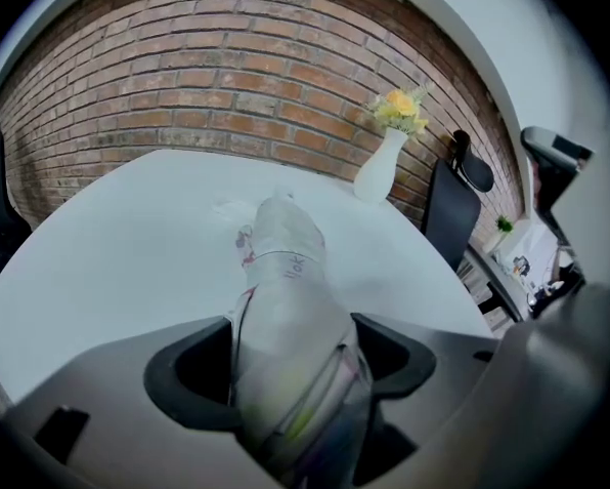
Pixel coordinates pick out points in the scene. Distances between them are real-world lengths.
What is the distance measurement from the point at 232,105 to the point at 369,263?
521 mm

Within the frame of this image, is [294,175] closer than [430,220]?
Yes

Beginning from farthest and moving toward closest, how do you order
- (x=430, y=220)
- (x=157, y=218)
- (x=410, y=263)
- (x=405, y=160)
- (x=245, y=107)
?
(x=405, y=160) → (x=430, y=220) → (x=245, y=107) → (x=410, y=263) → (x=157, y=218)

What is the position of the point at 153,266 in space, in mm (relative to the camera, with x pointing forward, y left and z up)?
(128, 168, -25)

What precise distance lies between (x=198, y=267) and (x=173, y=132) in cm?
49.2

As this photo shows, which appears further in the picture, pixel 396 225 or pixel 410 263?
pixel 396 225

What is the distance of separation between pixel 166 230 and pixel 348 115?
1.752 ft

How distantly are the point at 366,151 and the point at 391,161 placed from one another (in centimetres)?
14.8

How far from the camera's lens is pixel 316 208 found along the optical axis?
314 mm

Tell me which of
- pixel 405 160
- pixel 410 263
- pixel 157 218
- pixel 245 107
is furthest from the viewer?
pixel 405 160

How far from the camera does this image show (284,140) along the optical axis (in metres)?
0.410

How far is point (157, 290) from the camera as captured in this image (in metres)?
0.116

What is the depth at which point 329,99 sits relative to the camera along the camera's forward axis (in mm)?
344

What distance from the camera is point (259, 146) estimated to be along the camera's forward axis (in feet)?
1.337

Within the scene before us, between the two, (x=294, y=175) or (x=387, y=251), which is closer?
(x=387, y=251)

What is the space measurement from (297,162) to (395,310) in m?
0.471

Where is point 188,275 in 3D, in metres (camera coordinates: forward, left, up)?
(0.140, 0.124, -0.034)

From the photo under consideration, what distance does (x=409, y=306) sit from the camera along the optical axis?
202 mm

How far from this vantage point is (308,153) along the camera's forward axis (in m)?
0.446

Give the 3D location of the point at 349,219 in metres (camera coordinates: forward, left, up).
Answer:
(0.322, -0.095, 0.052)

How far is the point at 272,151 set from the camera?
42.6 cm

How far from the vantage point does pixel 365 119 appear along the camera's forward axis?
38.8 cm

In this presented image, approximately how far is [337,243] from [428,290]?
19.1 centimetres
